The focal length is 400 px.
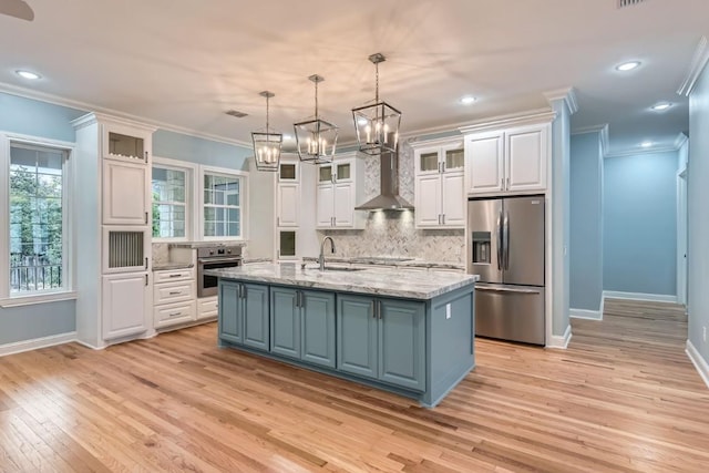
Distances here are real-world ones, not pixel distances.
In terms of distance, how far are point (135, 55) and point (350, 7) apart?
2024 mm

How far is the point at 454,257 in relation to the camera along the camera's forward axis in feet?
18.7

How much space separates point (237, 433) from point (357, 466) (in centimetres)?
86

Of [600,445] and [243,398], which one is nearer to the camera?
[600,445]

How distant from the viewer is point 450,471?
7.15 feet

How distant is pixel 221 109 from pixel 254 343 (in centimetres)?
289

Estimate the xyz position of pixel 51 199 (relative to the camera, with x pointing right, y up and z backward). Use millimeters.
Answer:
(-3577, 432, -4691)

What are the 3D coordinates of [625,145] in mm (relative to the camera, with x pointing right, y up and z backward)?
(4848, 1626, -7113)

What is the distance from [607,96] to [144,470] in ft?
17.9

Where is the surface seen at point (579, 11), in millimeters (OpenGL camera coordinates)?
(1556, 1552, -2742)

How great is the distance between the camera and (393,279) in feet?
11.1

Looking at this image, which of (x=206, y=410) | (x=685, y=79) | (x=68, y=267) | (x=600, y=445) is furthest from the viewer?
(x=68, y=267)

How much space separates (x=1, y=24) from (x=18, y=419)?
9.34 feet

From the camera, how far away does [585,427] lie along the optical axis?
267 centimetres

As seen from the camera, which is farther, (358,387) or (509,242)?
(509,242)

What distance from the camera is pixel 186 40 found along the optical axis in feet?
10.4

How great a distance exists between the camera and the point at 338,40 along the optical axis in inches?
124

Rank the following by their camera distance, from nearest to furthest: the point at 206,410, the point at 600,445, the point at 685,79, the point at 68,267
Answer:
the point at 600,445
the point at 206,410
the point at 685,79
the point at 68,267

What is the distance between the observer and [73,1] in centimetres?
264

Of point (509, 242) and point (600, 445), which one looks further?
point (509, 242)

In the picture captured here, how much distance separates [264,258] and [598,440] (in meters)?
5.15

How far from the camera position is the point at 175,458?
231 cm

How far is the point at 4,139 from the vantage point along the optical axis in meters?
4.17
